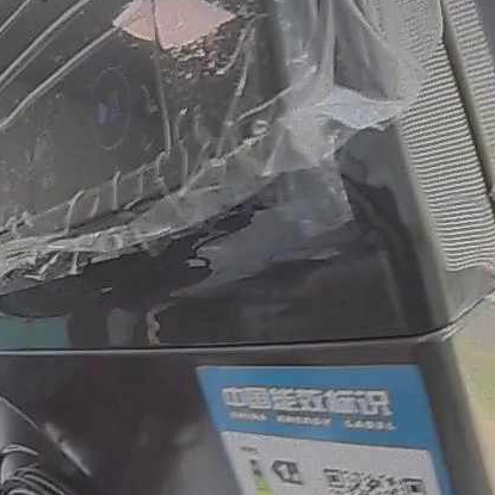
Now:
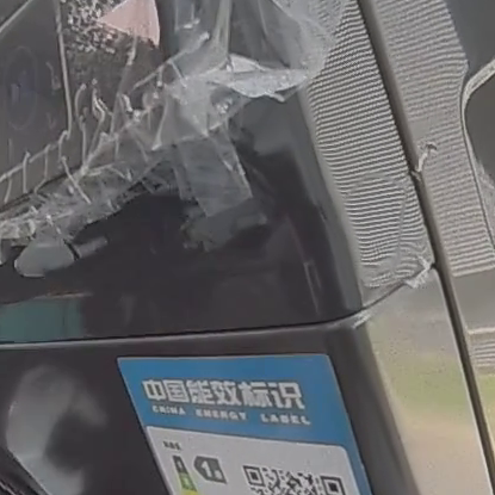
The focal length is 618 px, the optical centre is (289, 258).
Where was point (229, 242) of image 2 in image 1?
[324, 261]
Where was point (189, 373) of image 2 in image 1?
[272, 382]
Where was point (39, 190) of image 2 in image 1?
[131, 207]
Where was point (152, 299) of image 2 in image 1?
[238, 312]
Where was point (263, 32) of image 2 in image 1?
[363, 64]
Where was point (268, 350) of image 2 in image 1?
[357, 361]
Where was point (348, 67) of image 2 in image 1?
[434, 94]
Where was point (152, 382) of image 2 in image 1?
[232, 389]
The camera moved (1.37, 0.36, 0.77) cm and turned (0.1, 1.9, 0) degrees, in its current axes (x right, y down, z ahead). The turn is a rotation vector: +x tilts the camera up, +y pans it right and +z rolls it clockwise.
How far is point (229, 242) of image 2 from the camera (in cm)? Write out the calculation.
In image 1: (324, 261)
Lens distortion: small
With the camera's turn undone = (324, 261) rotated by (-0.1, -1.9, 0) degrees = (303, 262)
Shift in x = 303 − 229 = 74 px
Pixels from centre = 303 − 289 = 14 px
Depth = (focal length × move right − pixels from centre × move ahead) ÷ shift = (618 × 1.37 − 14 × 0.77) ÷ 74 = (846.66 − 10.78) ÷ 74 = 835.88 ÷ 74 = 11.3 cm
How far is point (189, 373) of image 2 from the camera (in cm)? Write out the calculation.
In image 1: (272, 382)
Lens distortion: small
With the camera's turn undone = (272, 382) rotated by (-0.1, -1.9, 0) degrees = (251, 383)
Shift in x = 251 − 189 = 62 px
Pixels from centre = 251 − 289 = -38 px
Depth = (focal length × move right − pixels from centre × move ahead) ÷ shift = (618 × 1.37 − (-38) × 0.77) ÷ 62 = (846.66 − (-29.26)) ÷ 62 = 875.92 ÷ 62 = 14.1 cm
